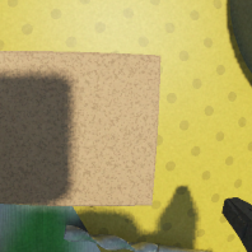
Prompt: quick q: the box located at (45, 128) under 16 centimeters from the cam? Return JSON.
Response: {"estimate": true}

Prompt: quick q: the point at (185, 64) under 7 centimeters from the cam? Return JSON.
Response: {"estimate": false}

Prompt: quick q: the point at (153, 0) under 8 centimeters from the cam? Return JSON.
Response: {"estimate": false}

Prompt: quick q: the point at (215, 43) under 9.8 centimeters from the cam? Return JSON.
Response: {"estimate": false}

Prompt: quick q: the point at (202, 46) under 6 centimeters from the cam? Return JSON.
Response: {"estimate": false}

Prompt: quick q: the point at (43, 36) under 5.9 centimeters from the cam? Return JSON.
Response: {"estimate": false}

